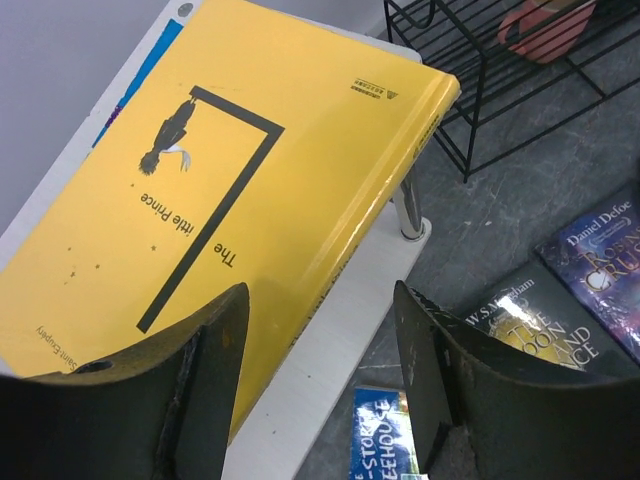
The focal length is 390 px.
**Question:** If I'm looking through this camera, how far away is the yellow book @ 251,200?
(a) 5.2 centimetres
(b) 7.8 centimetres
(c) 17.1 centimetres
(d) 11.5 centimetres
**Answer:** (c)

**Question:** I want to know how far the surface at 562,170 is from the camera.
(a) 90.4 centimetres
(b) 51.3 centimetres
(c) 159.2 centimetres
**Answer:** (b)

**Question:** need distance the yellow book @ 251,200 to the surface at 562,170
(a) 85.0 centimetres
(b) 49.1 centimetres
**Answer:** (b)

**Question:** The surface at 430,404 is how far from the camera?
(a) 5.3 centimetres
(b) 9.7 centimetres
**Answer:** (b)

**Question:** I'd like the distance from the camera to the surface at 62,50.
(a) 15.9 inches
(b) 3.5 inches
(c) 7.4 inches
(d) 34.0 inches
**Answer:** (a)

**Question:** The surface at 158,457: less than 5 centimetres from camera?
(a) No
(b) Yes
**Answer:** (a)

